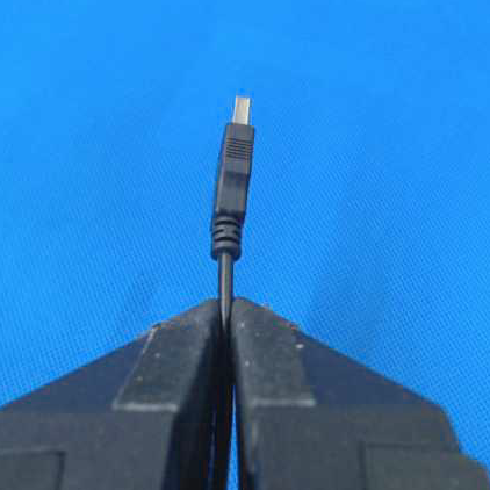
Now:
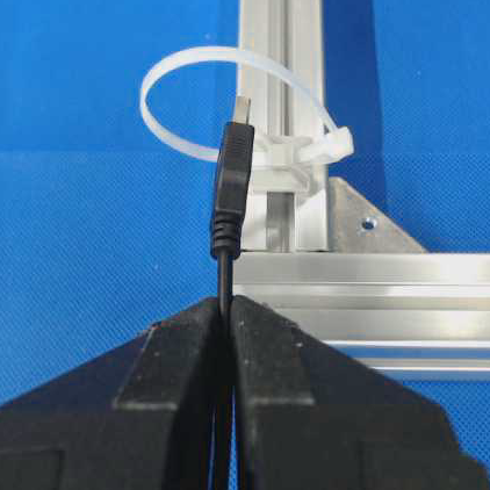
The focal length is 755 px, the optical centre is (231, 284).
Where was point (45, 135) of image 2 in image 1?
out of view
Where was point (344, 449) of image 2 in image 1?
on the gripper
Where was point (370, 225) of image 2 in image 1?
out of view
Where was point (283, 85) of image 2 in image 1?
out of view
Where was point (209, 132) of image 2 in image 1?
out of view
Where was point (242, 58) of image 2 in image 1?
out of view
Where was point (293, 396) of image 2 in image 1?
on the gripper
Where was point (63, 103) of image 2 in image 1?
out of view
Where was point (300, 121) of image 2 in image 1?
out of view
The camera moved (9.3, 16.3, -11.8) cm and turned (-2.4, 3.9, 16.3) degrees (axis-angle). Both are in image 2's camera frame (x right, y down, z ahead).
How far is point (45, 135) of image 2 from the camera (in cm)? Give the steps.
Same point in image 1: out of view, so can't triangulate
Estimated depth: about 27.6 cm
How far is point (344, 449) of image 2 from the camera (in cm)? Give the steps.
Same point in image 1: it moves with the camera, so can't triangulate
Estimated depth: about 7.5 cm
